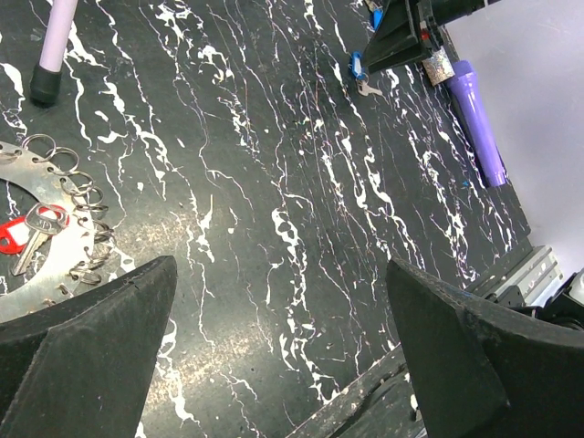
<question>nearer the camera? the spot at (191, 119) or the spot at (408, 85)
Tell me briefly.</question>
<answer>I'd say the spot at (191, 119).</answer>
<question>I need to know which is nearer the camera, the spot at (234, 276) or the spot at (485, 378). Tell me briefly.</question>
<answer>Closer: the spot at (485, 378)</answer>
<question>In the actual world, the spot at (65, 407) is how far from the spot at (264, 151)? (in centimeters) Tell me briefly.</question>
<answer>Around 33.6 cm.</answer>
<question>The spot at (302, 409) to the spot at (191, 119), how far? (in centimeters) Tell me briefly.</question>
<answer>About 30.0 cm apart.</answer>
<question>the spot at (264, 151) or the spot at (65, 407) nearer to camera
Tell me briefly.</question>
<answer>The spot at (65, 407) is in front.</answer>
